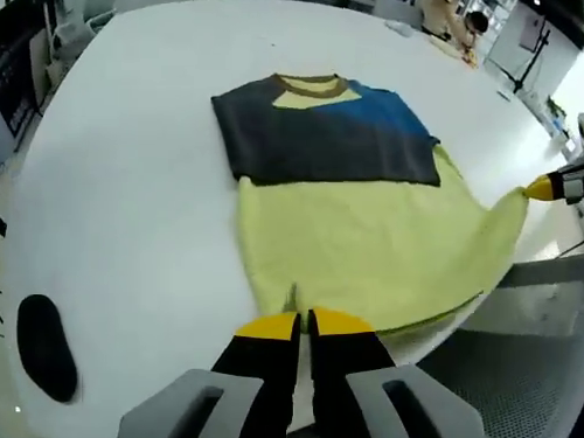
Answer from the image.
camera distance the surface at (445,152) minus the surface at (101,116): 9 centimetres
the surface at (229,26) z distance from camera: 47 centimetres
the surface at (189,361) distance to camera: 16 centimetres
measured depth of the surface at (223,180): 25 centimetres
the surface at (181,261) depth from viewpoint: 20 centimetres
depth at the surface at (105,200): 21 centimetres
